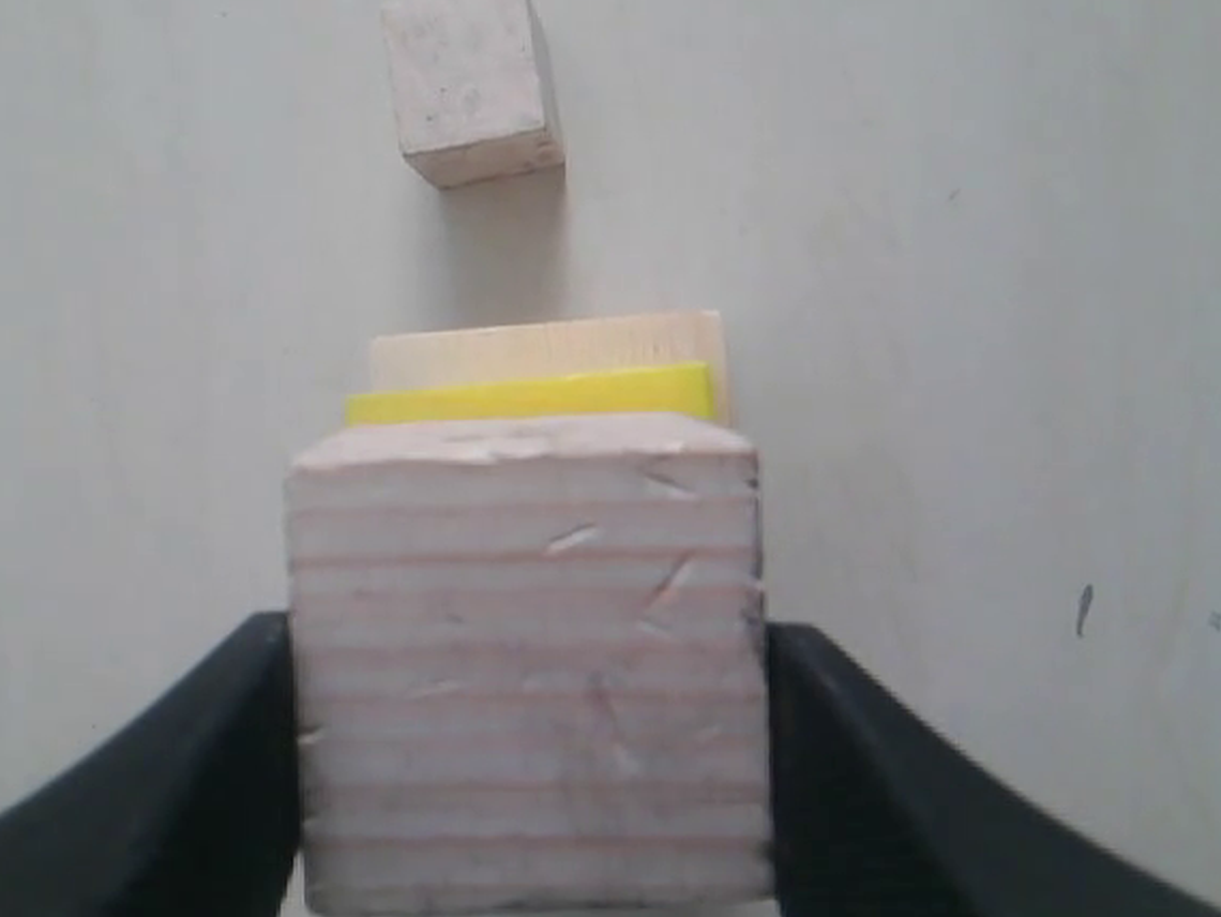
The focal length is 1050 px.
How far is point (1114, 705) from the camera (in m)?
0.280
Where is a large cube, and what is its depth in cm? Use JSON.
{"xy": [525, 596], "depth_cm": 11.3}
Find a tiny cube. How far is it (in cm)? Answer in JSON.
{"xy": [468, 61], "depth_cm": 27.2}
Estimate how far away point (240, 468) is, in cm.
32.0
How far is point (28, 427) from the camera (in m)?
0.331
